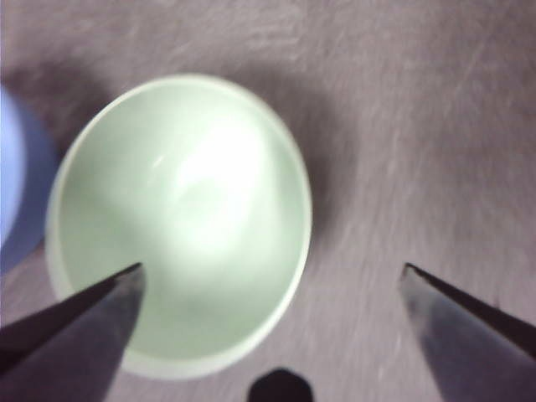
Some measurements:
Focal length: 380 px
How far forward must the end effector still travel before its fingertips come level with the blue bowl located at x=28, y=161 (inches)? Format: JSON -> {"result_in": 4.1}
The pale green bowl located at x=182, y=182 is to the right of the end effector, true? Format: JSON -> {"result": false}
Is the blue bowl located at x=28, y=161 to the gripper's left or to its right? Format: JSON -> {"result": "left"}
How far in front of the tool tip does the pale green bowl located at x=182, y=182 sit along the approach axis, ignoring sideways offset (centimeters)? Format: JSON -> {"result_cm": 10.7}
